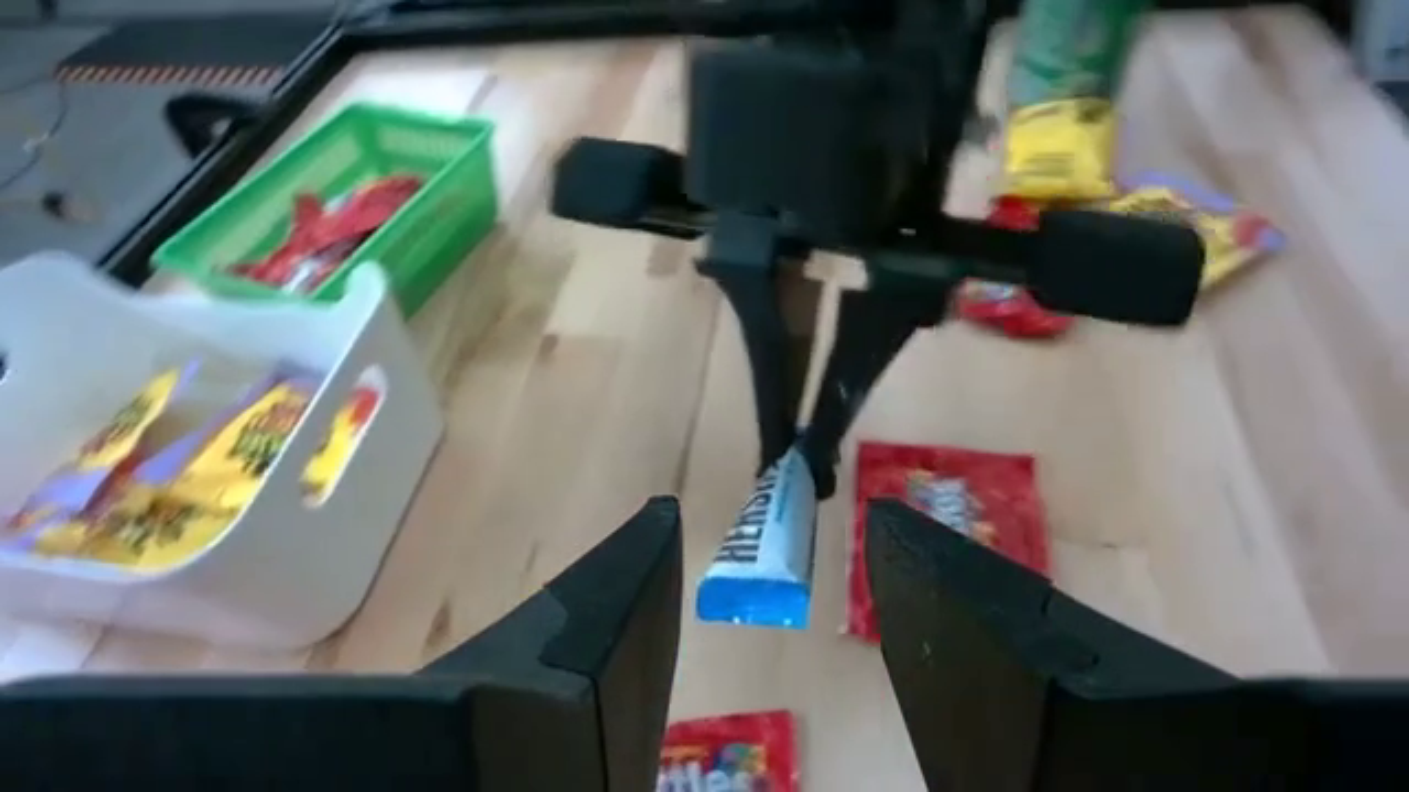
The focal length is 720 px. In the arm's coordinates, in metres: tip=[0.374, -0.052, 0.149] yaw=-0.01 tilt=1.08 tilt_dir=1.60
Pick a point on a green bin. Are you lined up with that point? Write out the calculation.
Green bin: pixel (379, 141)
Spot straight below the gripper: (787, 785)
Gap right in the picture ≈ -0.224 m
Gap up in the picture ≈ 0.352 m
Picture right, in the arm's axes = (cos(yaw), sin(yaw)) = (cos(-0.01), sin(-0.01)) = (1.000, -0.010)
Picture up, in the arm's axes = (-sin(yaw), cos(yaw)) = (0.010, 1.000)
Move = gap right × picture right + gap up × picture up = -0.224 × (1.000, -0.010) + 0.352 × (0.010, 1.000) = (-0.220, 0.354) m
Target = tip + move = (0.374, -0.052) + (-0.220, 0.354) = (0.154, 0.302) m
Distance to move = √((-0.220)² + 0.354²) = 0.417 m
Lined up (within 0.02 m)? 0.417 ≥ 0.02, so no
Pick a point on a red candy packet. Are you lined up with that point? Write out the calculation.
Red candy packet: pixel (892, 465)
Spot straight below the gripper: (787, 785)
Gap right in the picture ≈ 0.051 m
Gap up in the picture ≈ 0.114 m
Picture right, in the arm's axes = (cos(yaw), sin(yaw)) = (cos(-0.01), sin(-0.01)) = (1.000, -0.010)
Picture up, in the arm's axes = (-sin(yaw), cos(yaw)) = (0.010, 1.000)
Move = gap right × picture right + gap up × picture up = 0.051 × (1.000, -0.010) + 0.114 × (0.010, 1.000) = (0.052, 0.113) m
Target = tip + move = (0.374, -0.052) + (0.052, 0.113) = (0.426, 0.061) m
Distance to move = √(0.052² + 0.113²) = 0.124 m
Lined up (within 0.02 m)? 0.124 ≥ 0.02, so no
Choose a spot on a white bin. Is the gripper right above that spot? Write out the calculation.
White bin: pixel (271, 590)
Spot straight below the gripper: (787, 785)
Gap right in the picture ≈ -0.168 m
Gap up in the picture ≈ 0.051 m
Picture right, in the arm's axes = (cos(yaw), sin(yaw)) = (cos(-0.01), sin(-0.01)) = (1.000, -0.010)
Picture up, in the arm's axes = (-sin(yaw), cos(yaw)) = (0.010, 1.000)
Move = gap right × picture right + gap up × picture up = -0.168 × (1.000, -0.010) + 0.051 × (0.010, 1.000) = (-0.167, 0.053) m
Target = tip + move = (0.374, -0.052) + (-0.167, 0.053) = (0.207, 0.001) m
Distance to move = √((-0.167)² + 0.053²) = 0.175 m
Lined up (within 0.02 m)? 0.175 ≥ 0.02, so no
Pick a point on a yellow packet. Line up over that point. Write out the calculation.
Yellow packet: pixel (1060, 141)
Spot straight below the gripper: (787, 785)
Gap right in the picture ≈ 0.170 m
Gap up in the picture ≈ 0.302 m
Picture right, in the arm's axes = (cos(yaw), sin(yaw)) = (cos(-0.01), sin(-0.01)) = (1.000, -0.010)
Picture up, in the arm's axes = (-sin(yaw), cos(yaw)) = (0.010, 1.000)
Move = gap right × picture right + gap up × picture up = 0.170 × (1.000, -0.010) + 0.302 × (0.010, 1.000) = (0.173, 0.300) m
Target = tip + move = (0.374, -0.052) + (0.173, 0.300) = (0.547, 0.248) m
Distance to move = √(0.173² + 0.300²) = 0.346 m
Lined up before moving (within 0.02 m)? 0.346 ≥ 0.02, so no
